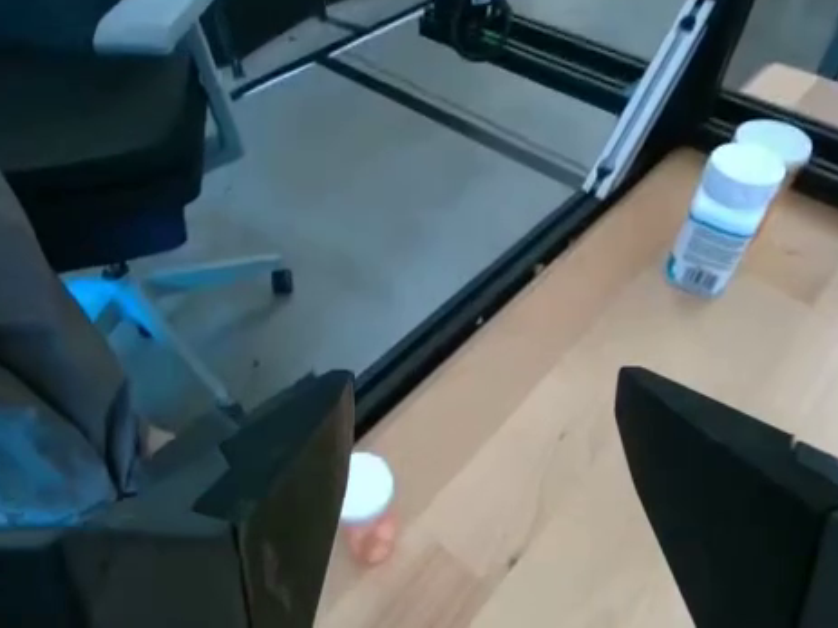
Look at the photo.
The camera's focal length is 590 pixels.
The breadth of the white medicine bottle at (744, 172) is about 38 mm.
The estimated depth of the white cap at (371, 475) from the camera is 224 mm.
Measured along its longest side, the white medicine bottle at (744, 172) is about 93 mm.
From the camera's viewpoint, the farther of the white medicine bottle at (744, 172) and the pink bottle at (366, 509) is the white medicine bottle.
